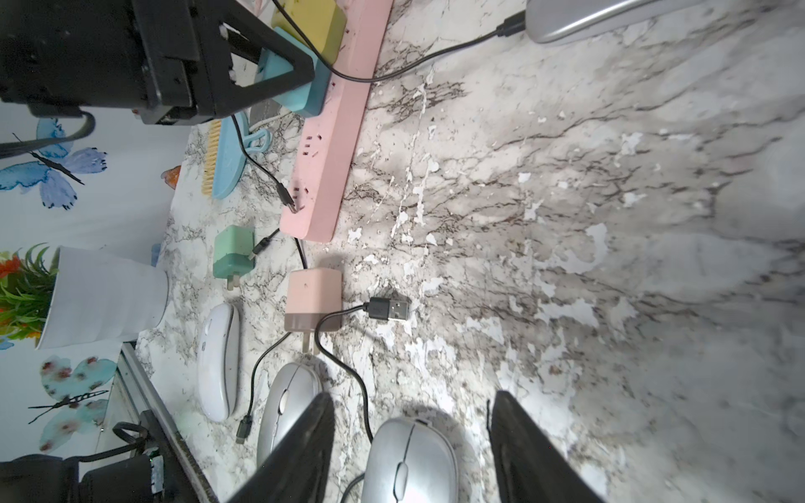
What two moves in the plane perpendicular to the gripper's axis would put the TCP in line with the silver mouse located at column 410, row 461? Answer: 2 millimetres to the right, 75 millimetres down
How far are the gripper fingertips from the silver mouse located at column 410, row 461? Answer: 79 millimetres
